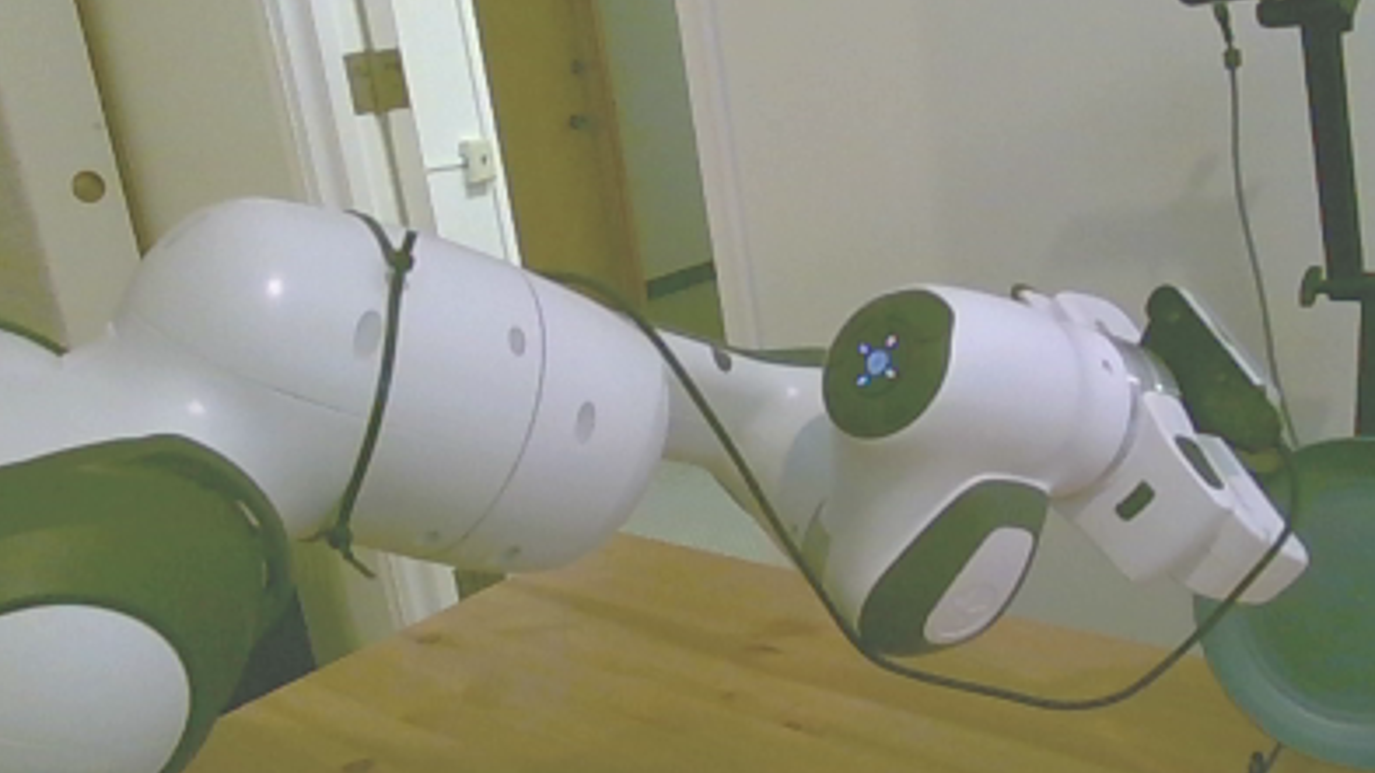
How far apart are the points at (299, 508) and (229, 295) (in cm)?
6.7
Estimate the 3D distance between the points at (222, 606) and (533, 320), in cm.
13.9
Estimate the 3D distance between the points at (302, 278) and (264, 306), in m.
0.014
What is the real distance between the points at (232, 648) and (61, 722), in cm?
4.8
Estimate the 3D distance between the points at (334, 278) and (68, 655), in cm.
13.2
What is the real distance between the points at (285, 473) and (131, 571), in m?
0.071
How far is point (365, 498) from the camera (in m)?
0.420
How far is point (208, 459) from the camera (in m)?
0.366
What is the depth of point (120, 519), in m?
0.337
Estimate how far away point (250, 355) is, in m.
0.389
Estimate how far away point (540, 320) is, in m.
0.455
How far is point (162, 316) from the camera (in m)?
0.394
